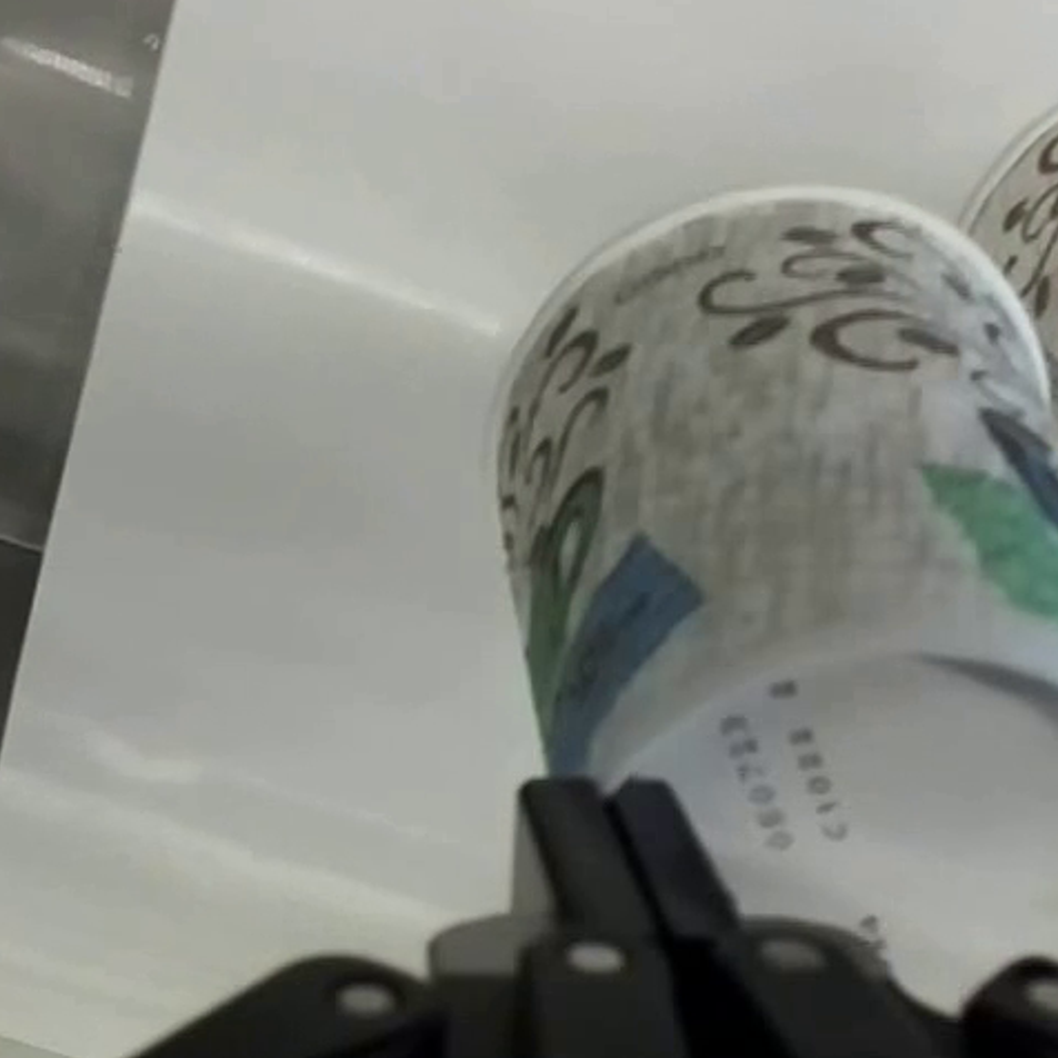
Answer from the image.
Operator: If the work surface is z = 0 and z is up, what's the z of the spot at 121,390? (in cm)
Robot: 0.0 centimeters
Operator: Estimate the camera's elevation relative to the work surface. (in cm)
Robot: 38.3 centimeters
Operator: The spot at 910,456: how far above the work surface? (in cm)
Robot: 20.8 centimeters
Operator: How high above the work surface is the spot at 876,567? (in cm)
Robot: 22.7 centimeters
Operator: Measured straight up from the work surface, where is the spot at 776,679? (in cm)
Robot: 23.9 centimeters
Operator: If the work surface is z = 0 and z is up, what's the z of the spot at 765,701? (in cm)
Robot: 23.8 centimeters
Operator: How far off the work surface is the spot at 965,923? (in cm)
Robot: 23.6 centimeters
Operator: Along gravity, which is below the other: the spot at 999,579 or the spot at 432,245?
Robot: the spot at 432,245
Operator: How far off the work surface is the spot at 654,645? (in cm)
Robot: 22.8 centimeters
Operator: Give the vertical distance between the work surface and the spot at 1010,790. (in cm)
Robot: 23.4 centimeters
